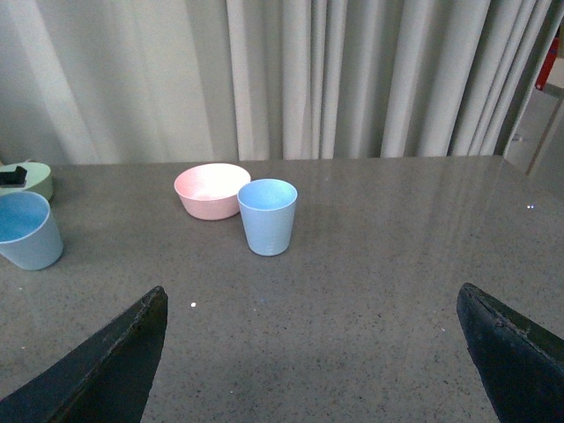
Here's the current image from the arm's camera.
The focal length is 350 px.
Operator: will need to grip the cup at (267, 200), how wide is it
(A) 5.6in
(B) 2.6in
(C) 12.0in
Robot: (B) 2.6in
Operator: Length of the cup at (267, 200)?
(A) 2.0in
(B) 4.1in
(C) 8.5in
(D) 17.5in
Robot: (B) 4.1in
